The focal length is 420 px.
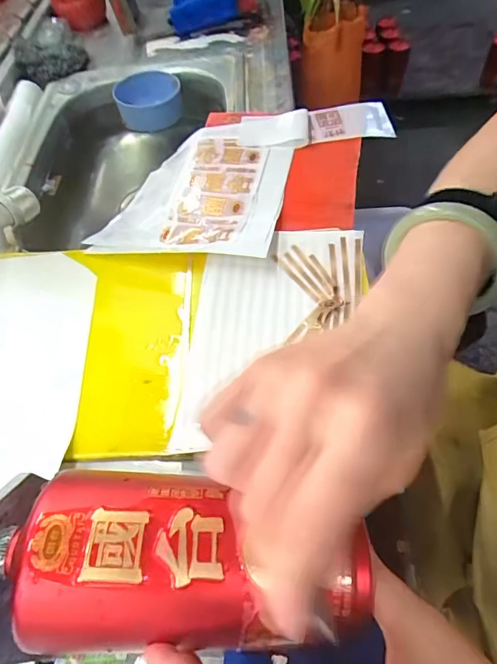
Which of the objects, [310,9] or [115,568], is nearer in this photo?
[115,568]

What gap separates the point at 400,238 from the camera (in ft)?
0.869

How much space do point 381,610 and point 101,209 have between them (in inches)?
27.24

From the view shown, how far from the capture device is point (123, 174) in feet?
2.313

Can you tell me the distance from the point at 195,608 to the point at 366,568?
0.090m

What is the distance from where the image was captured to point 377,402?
15.6 cm

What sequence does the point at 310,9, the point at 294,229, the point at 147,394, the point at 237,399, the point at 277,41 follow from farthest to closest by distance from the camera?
1. the point at 310,9
2. the point at 277,41
3. the point at 294,229
4. the point at 147,394
5. the point at 237,399

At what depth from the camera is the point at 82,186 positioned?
74.1cm

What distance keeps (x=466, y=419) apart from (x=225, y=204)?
356 mm

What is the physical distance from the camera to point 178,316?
42.8 centimetres

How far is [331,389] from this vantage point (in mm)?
160

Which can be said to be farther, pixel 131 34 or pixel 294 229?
pixel 131 34

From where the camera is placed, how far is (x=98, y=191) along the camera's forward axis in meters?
0.699

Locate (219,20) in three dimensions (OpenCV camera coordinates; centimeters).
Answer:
(-5.4, -58.3, 78.8)

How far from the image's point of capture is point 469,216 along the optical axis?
243 millimetres

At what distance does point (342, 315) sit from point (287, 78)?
1.523 ft

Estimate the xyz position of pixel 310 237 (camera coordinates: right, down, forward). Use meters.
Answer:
(0.069, -0.104, 0.463)

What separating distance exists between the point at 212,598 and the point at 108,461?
200 millimetres

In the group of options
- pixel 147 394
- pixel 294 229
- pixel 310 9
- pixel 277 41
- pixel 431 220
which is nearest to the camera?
pixel 431 220

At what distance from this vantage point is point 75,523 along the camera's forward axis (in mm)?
198

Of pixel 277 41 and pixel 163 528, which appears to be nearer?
pixel 163 528

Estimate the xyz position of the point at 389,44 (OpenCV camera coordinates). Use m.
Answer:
(0.618, -1.258, 1.846)

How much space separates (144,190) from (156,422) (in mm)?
363
